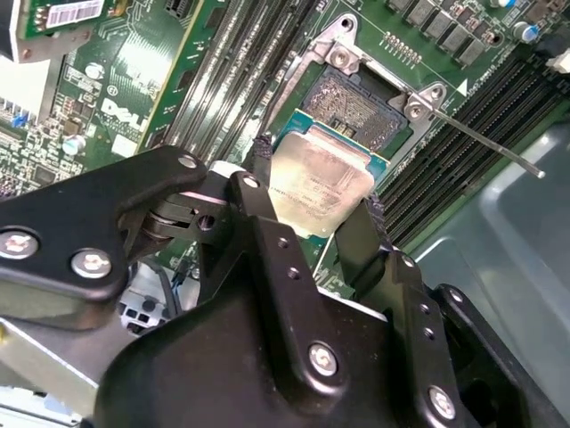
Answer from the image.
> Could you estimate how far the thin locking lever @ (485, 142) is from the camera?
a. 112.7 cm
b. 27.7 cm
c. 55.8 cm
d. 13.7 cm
d. 13.7 cm
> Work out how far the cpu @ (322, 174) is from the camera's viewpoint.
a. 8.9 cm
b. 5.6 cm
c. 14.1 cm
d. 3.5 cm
c. 14.1 cm
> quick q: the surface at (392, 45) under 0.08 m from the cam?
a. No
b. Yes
a. No
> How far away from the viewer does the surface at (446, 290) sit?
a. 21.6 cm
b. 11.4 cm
b. 11.4 cm
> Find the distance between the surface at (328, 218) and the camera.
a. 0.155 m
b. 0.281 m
a. 0.155 m
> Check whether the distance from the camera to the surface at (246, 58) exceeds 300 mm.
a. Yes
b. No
b. No
